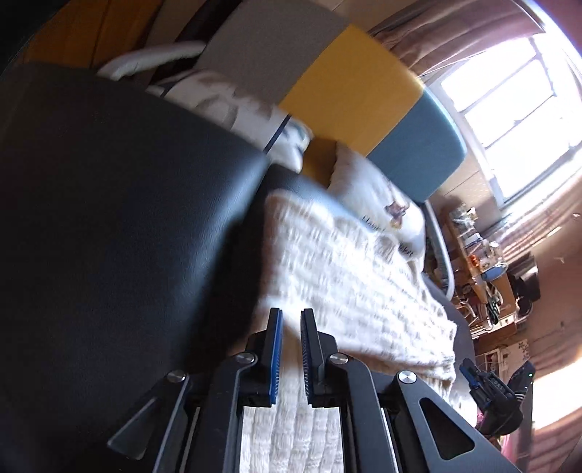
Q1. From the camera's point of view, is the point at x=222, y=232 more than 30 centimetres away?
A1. No

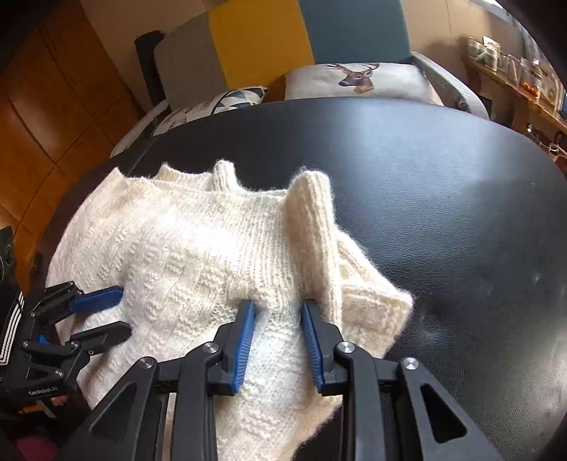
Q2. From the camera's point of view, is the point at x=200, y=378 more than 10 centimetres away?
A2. No

